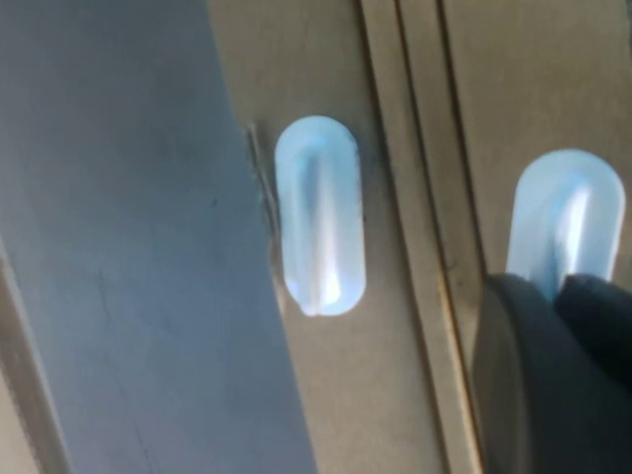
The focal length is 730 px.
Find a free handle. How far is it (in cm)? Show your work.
Pixel: (320, 213)
Edges: (314, 116), (328, 315)
Size in pixels = √((328 - 314)² + (315 - 116)²) = 199 px
True size ≈ 4.1 cm
Depth = focal length × true size / size in pixels = 730 × 4.1 / 199 = 15.0 cm
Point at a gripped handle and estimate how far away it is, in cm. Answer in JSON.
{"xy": [564, 213], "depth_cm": 11.9}
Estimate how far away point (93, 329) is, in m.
0.181
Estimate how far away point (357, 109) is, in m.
0.138
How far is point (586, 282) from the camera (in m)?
0.111
